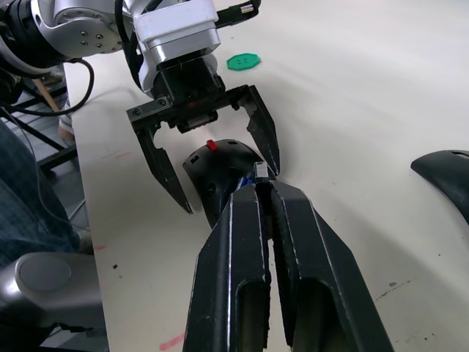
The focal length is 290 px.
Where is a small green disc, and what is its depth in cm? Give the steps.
Pixel: (243, 61)
Edge pixels: (227, 64), (259, 59)
Size in pixels = sqrt((259 - 227)^2 + (64 - 59)^2) = 32 px
Physical size ≈ 4.5 cm
Distance = focal length * physical size / size in pixels = 290 * 4.5 / 32 = 40.8 cm
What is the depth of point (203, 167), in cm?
22.7
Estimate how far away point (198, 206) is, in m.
0.23
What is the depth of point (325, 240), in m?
0.07
